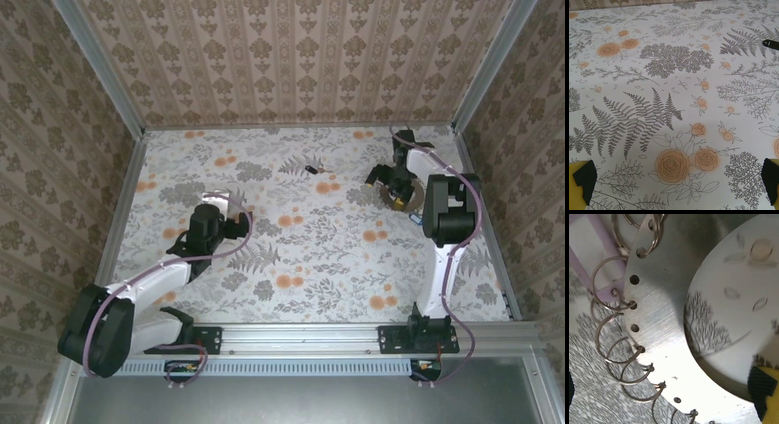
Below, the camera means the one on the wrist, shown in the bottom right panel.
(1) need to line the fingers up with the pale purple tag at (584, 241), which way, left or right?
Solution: Confirmed: left.
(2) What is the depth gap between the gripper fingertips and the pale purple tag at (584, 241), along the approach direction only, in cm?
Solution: Approx. 2 cm.
